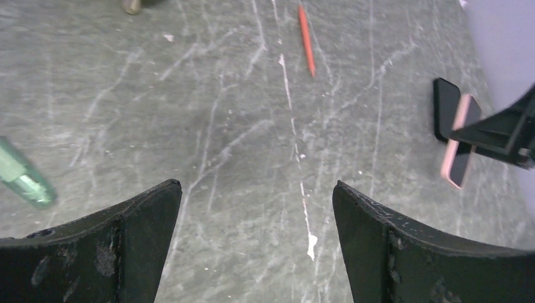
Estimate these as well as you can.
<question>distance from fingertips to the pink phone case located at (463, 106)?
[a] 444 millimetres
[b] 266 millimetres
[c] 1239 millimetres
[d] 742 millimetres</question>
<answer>a</answer>
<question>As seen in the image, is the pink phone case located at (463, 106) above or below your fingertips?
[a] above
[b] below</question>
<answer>a</answer>
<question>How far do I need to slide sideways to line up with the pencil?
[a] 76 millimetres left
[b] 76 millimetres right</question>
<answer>b</answer>
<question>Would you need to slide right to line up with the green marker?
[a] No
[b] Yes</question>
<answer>a</answer>
